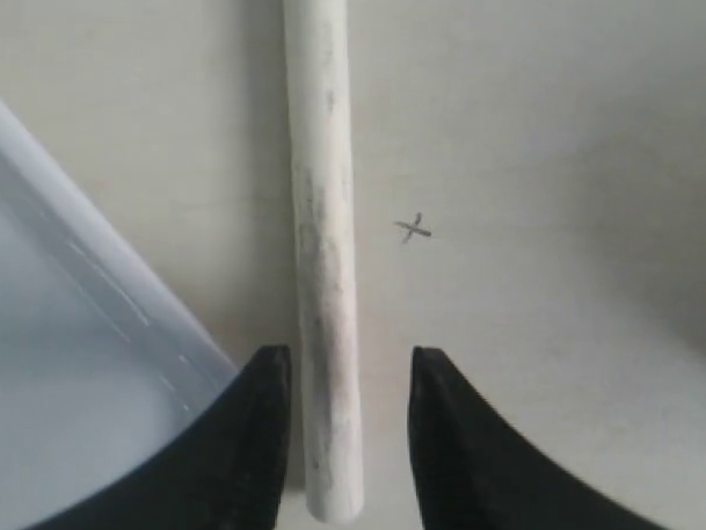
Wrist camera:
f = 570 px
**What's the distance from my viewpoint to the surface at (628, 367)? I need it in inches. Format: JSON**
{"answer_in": 6.5}

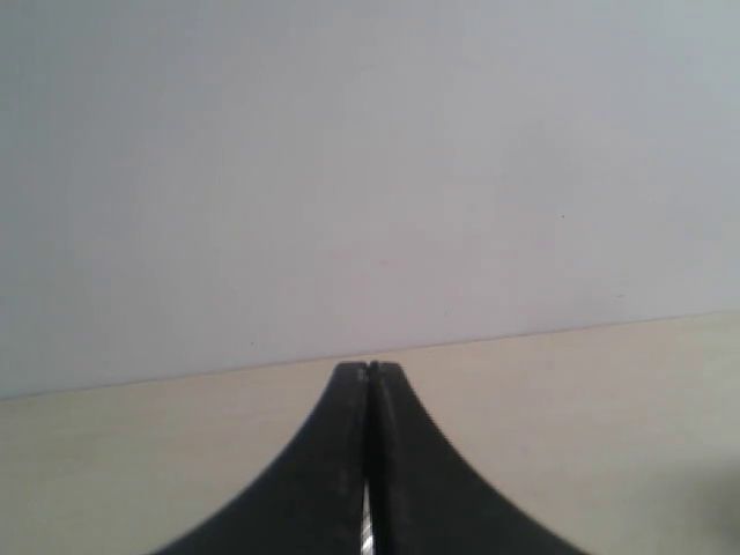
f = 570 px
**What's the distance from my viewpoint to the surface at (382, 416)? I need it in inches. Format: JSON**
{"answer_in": 3.6}

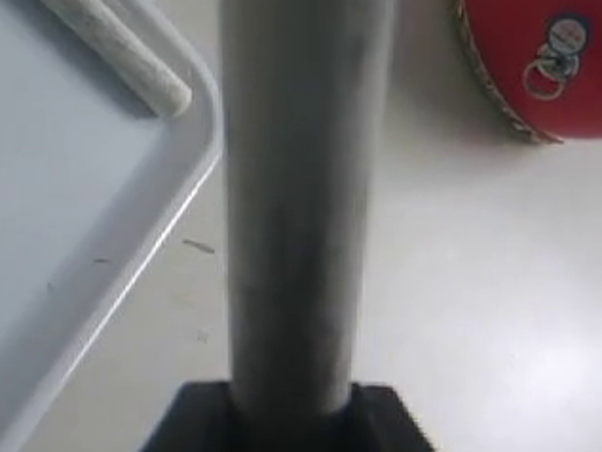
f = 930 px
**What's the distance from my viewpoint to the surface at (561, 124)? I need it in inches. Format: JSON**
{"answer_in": 17.2}

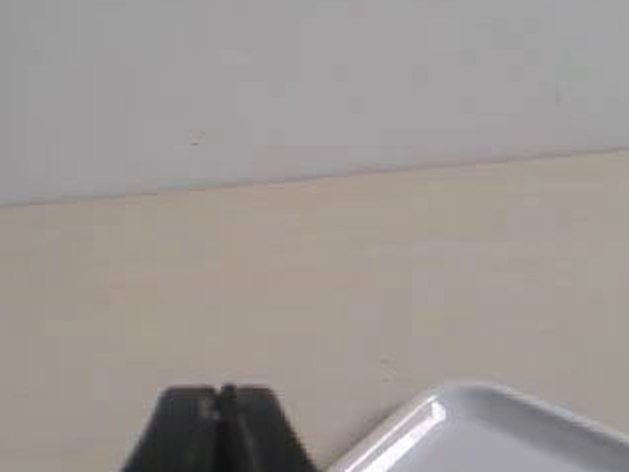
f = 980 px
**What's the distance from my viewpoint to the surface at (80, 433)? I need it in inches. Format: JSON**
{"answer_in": 18.1}

